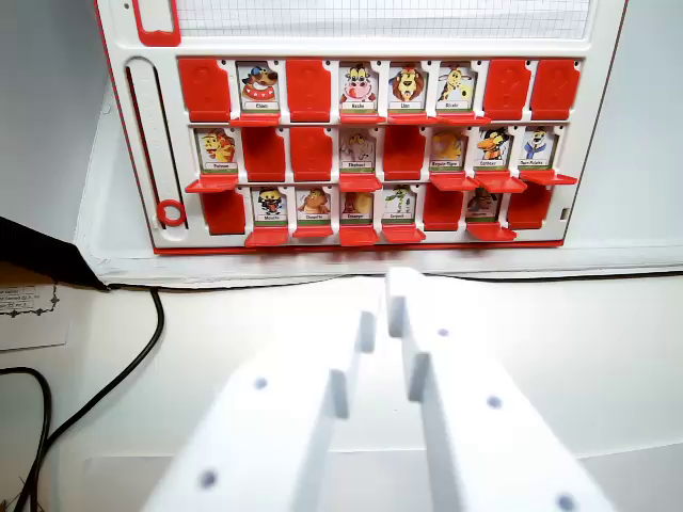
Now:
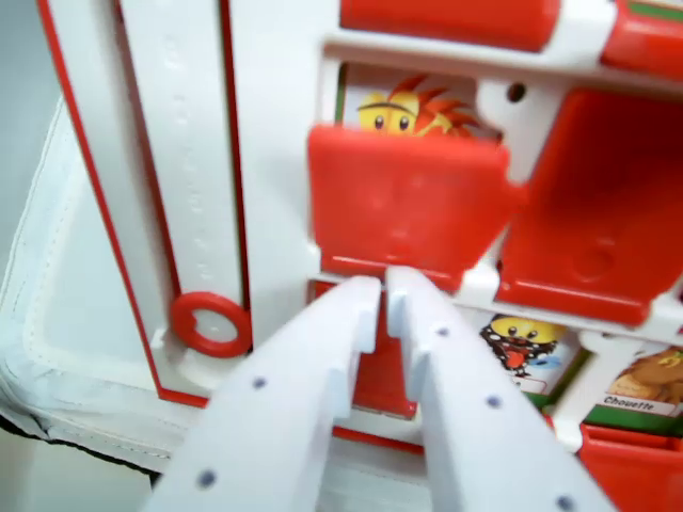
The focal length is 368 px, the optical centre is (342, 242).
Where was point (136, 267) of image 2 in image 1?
[145, 192]
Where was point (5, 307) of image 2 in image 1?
[79, 240]
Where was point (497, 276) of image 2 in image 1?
[246, 172]
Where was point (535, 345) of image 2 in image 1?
[275, 200]
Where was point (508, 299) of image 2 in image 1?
[250, 180]
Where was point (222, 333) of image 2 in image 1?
[175, 215]
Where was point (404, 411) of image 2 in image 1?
[240, 231]
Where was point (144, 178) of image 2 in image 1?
[147, 162]
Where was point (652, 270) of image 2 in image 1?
[278, 164]
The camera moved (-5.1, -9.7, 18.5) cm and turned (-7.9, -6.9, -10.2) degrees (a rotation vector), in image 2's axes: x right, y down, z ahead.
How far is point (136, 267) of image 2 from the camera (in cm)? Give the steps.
Same point in image 1: (145, 192)
Lens distortion: small
With the camera's turn undone = (145, 192) rotated by (7.9, 6.9, 10.2) degrees = (209, 113)
Shift in y = 113 − 267 = -154 px
Pixels from centre = 113 − 242 = -129 px
Depth = (focal length × move down − pixels from centre × move ahead) / shift = (368 × (-9.7) − (-129) × 18.5) / (-154) = (-3569.6 − (-2386.5)) / (-154) = -1183.1 / (-154) = 7.7 cm
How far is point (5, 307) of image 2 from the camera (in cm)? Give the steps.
Same point in image 1: (79, 240)
Lens distortion: small
With the camera's turn undone = (79, 240) rotated by (7.9, 6.9, 10.2) degrees = (145, 151)
Shift in y = 151 − 307 = -156 px
Pixels from centre = 151 − 242 = -91 px
Depth = (focal length × move down − pixels from centre × move ahead) / shift = (368 × (-9.7) − (-91) × 18.5) / (-156) = (-3569.6 − (-1683.5)) / (-156) = -1886.1 / (-156) = 12.1 cm
